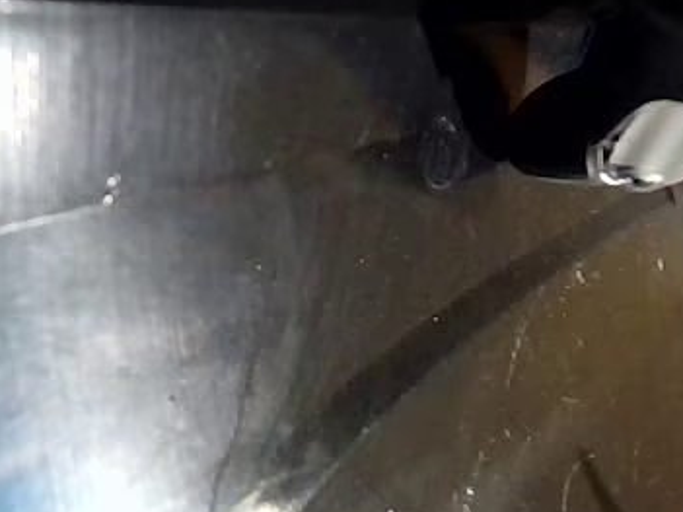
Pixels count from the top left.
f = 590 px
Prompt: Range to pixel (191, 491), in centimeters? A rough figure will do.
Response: Looks like 7 cm.

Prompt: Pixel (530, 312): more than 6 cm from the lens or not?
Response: yes

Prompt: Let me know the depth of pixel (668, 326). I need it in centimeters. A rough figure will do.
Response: Roughly 16 cm from the viewpoint.

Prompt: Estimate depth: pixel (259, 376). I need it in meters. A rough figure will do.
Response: Roughly 0.08 m.

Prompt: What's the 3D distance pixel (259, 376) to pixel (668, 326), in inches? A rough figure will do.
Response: It comes to 5 in.

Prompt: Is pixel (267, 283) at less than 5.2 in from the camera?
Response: yes

